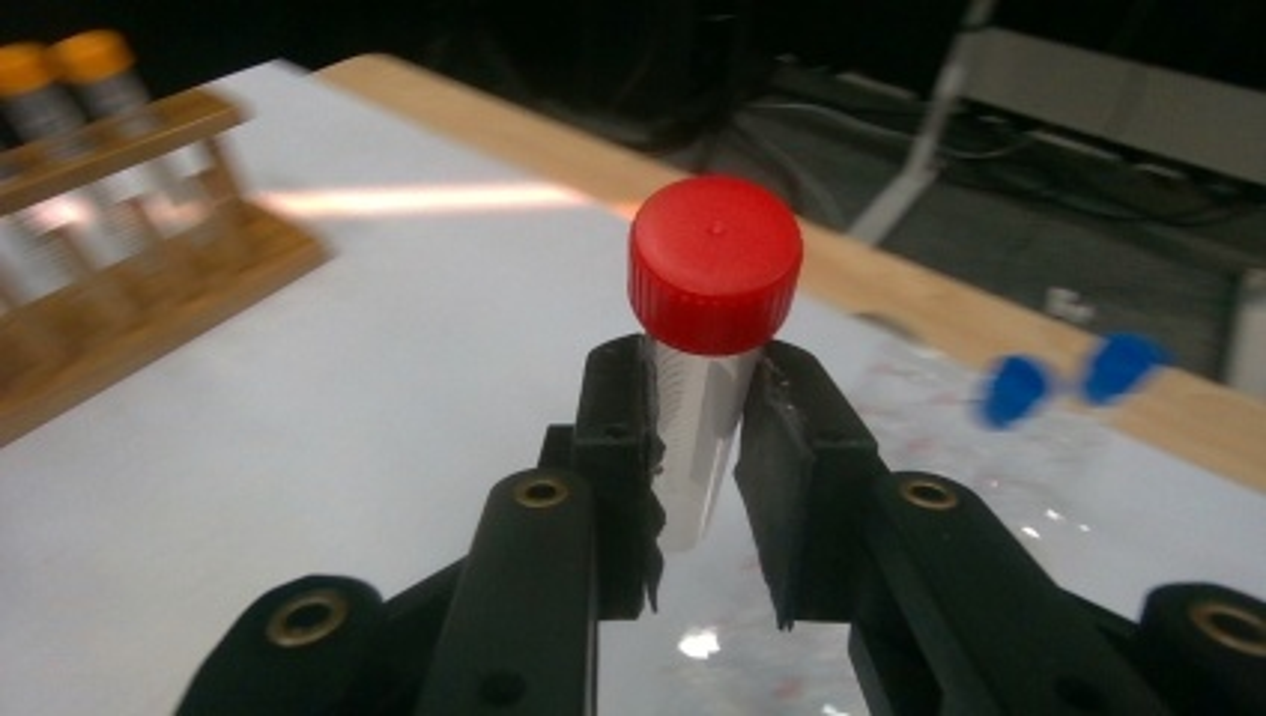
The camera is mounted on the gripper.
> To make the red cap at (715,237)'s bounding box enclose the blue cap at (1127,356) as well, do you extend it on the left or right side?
Right.
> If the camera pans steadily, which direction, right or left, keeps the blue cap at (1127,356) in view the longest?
Right.
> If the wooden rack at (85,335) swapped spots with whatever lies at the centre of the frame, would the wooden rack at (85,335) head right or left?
Right.
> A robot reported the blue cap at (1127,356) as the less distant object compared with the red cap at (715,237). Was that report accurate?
No.
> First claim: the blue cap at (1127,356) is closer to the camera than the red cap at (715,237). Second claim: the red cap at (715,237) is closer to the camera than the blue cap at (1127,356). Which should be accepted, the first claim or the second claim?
The second claim.
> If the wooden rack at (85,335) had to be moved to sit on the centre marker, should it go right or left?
Right.
